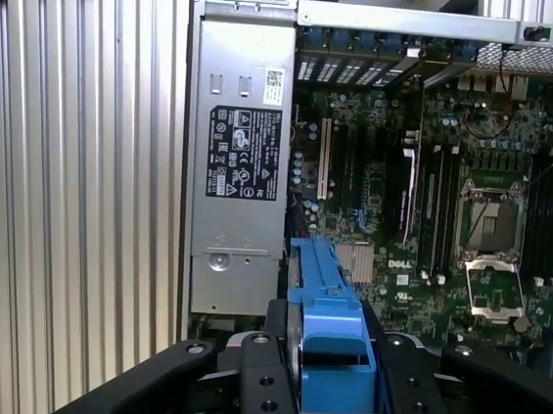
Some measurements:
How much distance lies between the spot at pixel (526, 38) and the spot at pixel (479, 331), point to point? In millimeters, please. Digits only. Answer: 327
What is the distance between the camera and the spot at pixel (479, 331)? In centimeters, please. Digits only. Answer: 44.4
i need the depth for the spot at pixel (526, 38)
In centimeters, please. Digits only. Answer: 26.5
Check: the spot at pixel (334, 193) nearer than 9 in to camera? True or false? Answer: false
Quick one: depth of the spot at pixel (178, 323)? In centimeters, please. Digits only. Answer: 29.0
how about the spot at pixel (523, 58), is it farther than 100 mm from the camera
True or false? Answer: true
